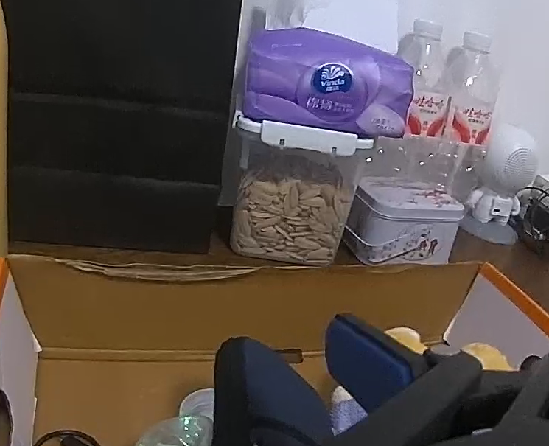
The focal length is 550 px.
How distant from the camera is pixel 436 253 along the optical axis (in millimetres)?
536

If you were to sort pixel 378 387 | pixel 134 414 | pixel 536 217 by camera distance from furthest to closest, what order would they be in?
pixel 536 217 → pixel 134 414 → pixel 378 387

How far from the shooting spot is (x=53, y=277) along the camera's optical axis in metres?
0.289

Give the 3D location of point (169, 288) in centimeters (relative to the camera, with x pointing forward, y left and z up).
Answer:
(31.5, 6.0, -3.8)

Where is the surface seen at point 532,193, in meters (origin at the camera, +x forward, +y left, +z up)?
(0.664, -0.340, 0.032)

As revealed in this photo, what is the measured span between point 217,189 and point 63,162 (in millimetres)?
131

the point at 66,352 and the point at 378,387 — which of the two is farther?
the point at 66,352

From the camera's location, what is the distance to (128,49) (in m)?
0.404

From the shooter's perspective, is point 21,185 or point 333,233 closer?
point 21,185

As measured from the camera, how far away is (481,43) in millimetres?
566

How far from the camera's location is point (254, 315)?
0.342 metres

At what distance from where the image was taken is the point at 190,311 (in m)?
0.327

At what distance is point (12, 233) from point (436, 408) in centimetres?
43.4

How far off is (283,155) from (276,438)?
292mm

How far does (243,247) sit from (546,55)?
47.8cm

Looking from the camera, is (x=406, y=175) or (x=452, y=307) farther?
(x=406, y=175)

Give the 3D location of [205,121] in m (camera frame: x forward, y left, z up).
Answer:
(0.438, 0.055, 0.082)

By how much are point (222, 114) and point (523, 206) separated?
44.2 cm

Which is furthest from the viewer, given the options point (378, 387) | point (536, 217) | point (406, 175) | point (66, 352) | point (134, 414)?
point (536, 217)

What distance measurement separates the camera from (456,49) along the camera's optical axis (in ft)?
1.937

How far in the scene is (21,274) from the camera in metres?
0.282

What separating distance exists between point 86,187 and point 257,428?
1.004ft

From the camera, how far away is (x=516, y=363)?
13.42 inches
